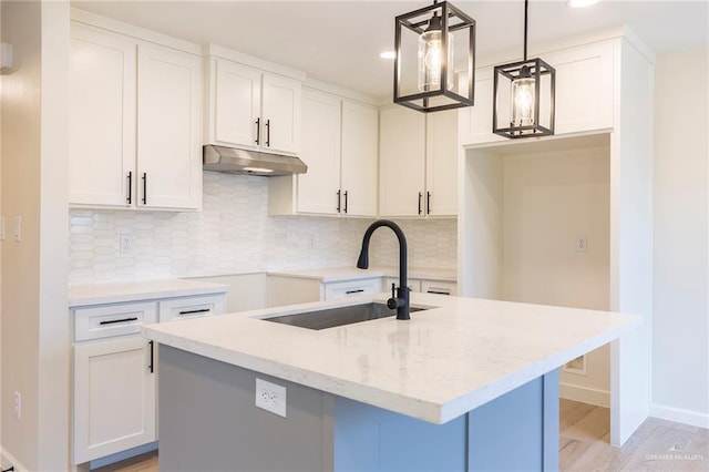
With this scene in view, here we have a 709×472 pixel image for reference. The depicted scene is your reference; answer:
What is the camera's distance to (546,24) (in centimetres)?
296

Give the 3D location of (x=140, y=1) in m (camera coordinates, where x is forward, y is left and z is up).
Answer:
(2.71, 1.12, 1.22)

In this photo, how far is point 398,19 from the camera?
1.66m

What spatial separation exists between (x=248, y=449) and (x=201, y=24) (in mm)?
2467

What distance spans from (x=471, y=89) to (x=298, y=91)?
2.32 meters

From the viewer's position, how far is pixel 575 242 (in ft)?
12.6

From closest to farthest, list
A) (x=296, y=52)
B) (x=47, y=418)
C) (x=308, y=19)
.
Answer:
1. (x=47, y=418)
2. (x=308, y=19)
3. (x=296, y=52)

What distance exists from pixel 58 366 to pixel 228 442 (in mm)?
1403

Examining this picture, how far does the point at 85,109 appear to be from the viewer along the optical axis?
110 inches

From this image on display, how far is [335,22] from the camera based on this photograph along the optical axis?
9.75 ft

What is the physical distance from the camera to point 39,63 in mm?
2416

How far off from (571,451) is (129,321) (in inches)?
99.9

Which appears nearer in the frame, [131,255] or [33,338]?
[33,338]

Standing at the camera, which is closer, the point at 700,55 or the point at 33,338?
the point at 33,338

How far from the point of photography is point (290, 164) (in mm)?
3697

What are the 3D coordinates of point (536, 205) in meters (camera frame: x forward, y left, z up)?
(4.03, -1.42, 0.24)

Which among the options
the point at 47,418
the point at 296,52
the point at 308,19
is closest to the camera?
the point at 47,418

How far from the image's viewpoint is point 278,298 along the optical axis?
13.1 feet

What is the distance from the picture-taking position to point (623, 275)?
3.04m

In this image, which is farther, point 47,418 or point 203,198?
point 203,198

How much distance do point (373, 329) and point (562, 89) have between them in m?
2.27

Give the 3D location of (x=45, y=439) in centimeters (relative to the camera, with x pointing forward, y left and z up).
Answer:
(244, 145, -96)

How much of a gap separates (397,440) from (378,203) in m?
3.38
